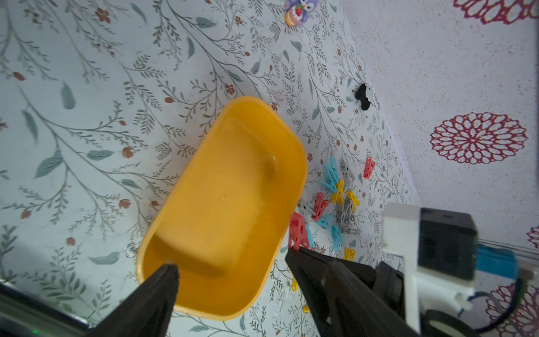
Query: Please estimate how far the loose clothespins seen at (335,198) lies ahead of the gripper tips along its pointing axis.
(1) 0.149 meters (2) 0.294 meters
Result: 2
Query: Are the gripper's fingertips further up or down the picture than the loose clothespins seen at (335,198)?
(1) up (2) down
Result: 2
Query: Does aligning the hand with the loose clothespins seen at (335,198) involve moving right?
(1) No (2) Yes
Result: 2
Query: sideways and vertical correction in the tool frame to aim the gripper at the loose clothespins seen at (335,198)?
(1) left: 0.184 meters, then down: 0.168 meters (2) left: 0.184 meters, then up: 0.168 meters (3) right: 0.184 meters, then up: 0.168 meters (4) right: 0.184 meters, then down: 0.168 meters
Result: 4
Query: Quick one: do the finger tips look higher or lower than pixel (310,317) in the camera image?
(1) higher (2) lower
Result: 1
